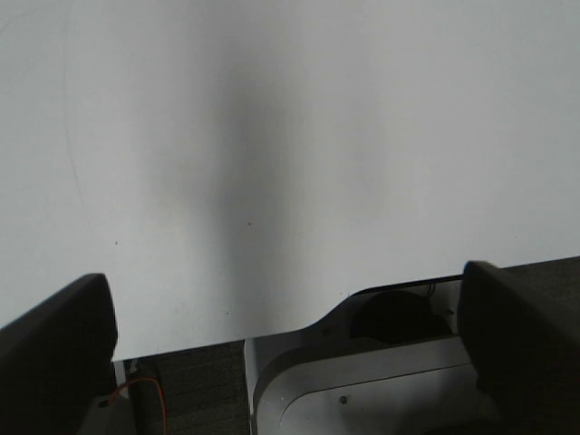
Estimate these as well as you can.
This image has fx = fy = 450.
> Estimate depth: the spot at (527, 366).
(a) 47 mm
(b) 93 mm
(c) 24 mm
b
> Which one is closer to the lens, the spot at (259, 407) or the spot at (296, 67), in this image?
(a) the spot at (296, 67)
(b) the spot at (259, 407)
a
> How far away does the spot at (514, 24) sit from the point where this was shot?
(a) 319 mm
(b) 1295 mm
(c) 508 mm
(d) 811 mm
a
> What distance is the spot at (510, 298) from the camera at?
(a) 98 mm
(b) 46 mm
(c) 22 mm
a
